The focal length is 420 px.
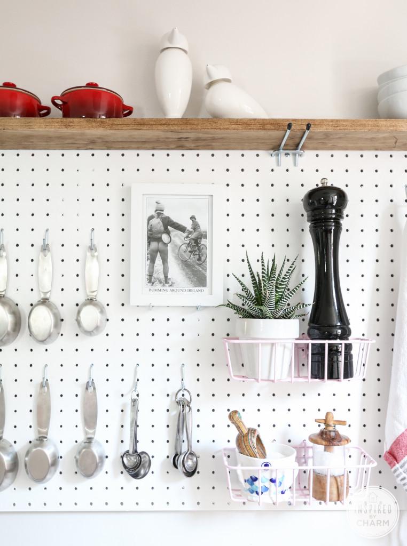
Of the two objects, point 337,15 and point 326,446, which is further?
point 337,15

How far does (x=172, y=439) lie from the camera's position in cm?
93

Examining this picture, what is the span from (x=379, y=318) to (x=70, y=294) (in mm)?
695

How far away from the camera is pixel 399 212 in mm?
961

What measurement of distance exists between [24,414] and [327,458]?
65cm

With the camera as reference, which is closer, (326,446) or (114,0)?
(326,446)

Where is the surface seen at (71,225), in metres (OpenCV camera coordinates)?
(-0.30, -0.11, 0.96)

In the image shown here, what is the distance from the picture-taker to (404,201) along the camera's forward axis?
37.9 inches

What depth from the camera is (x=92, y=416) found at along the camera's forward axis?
0.92 metres

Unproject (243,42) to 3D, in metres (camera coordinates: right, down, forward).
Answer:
(0.10, -0.55, 1.00)

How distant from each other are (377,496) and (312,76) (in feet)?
3.15

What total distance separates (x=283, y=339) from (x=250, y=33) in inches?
28.5

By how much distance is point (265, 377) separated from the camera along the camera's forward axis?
2.67 feet

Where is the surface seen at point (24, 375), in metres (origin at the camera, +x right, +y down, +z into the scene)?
(-0.40, 0.23, 0.94)

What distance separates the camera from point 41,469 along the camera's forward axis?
896 millimetres

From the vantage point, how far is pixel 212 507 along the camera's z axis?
91cm

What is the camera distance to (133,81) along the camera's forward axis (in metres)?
0.99

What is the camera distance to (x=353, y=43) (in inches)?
39.3

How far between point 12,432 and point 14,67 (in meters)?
0.84

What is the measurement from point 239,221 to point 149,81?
1.28 ft
